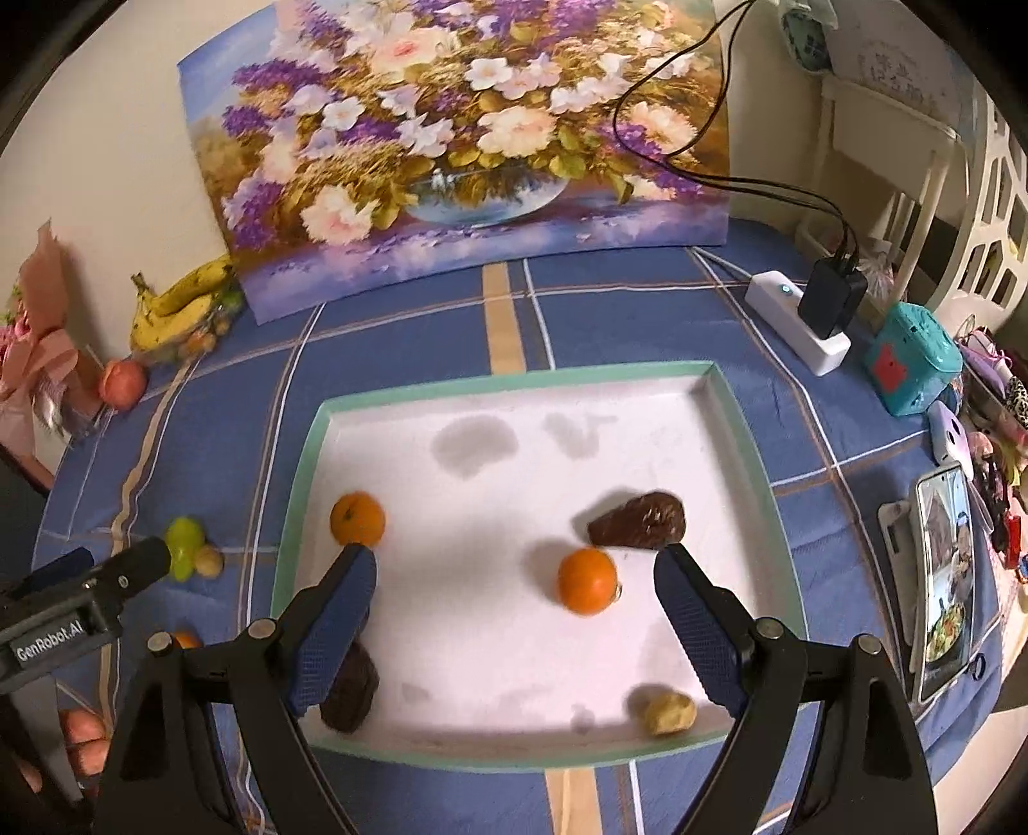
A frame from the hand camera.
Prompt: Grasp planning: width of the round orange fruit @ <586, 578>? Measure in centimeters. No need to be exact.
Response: 3 cm

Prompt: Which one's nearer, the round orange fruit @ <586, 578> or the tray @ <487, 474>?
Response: The round orange fruit

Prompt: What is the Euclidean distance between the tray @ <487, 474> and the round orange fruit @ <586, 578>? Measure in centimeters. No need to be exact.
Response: 10 cm

